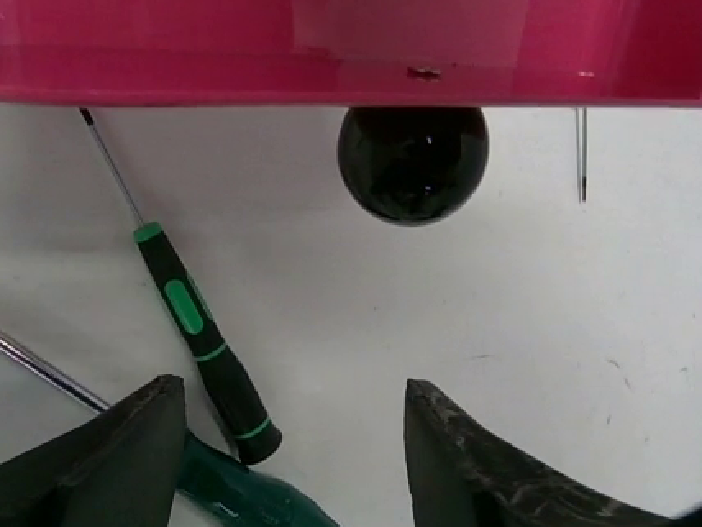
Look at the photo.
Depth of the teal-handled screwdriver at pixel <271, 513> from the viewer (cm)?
24
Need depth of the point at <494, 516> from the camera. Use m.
0.07
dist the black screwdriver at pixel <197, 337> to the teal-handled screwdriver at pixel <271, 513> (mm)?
74
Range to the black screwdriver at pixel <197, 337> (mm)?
225
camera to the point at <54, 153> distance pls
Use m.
0.20
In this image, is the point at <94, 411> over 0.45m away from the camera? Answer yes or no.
No.
